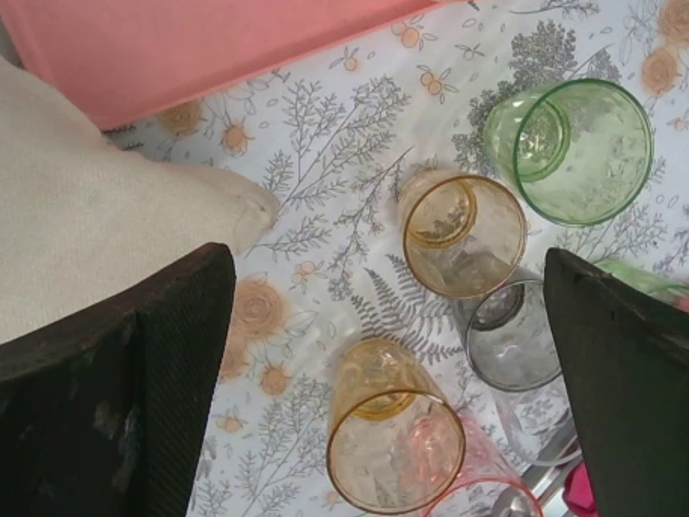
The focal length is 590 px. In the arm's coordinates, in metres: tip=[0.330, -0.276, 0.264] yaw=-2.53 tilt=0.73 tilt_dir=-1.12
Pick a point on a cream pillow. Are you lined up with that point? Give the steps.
Cream pillow: at (26, 213)
Going straight down, the gripper lands at: (337, 153)
Error right in the image: about -0.143 m
Error up in the image: about -0.011 m
Image right, in the arm's axes = (cos(yaw), sin(yaw)) = (cos(-2.53), sin(-2.53)) = (-0.819, -0.574)
Image up, in the arm's axes = (-sin(yaw), cos(yaw)) = (0.574, -0.819)
Move = error right * image right + error up * image up = -0.143 * (-0.819, -0.574) + (-0.011) * (0.574, -0.819) = (0.111, 0.091) m
Goal = tip + move = (0.330, -0.276) + (0.111, 0.091) = (0.441, -0.185) m
Distance to move = sqrt(0.111^2 + 0.091^2) = 0.144 m
Lined up (within 0.02 m)? 0.144 >= 0.02, so no
